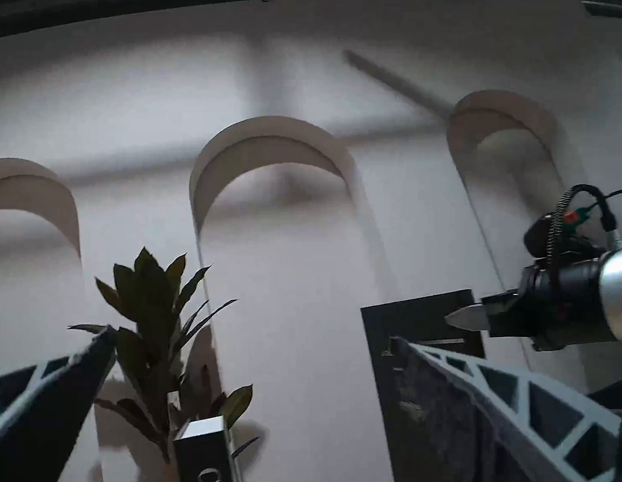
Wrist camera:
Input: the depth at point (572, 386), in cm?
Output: Somewhere near 198.3 centimeters.
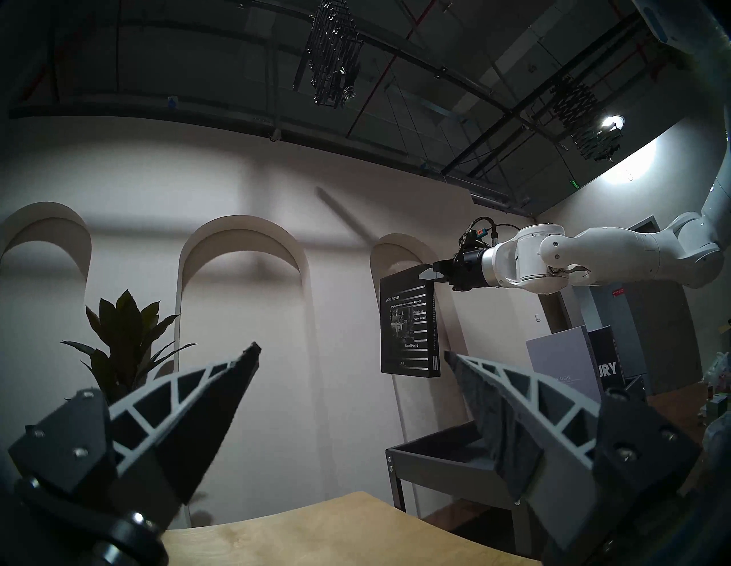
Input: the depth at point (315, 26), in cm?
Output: Somewhere near 120.8 centimeters.
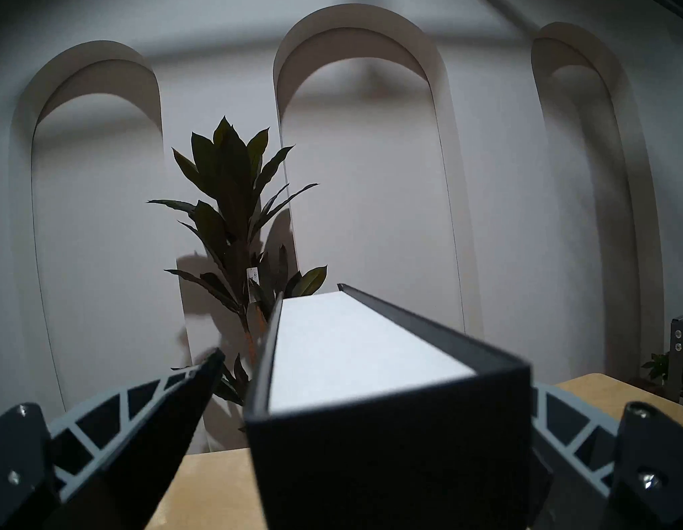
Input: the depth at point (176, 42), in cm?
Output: Somewhere near 128.5 centimeters.
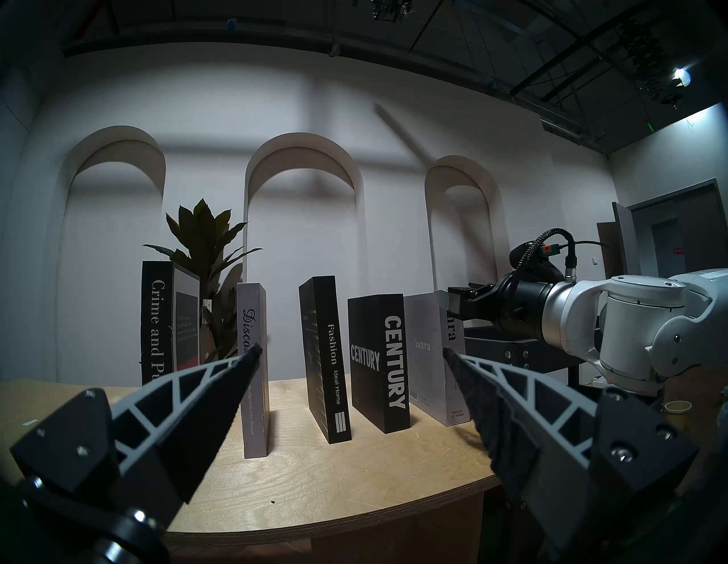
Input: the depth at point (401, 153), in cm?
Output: Somewhere near 206.4 centimeters.
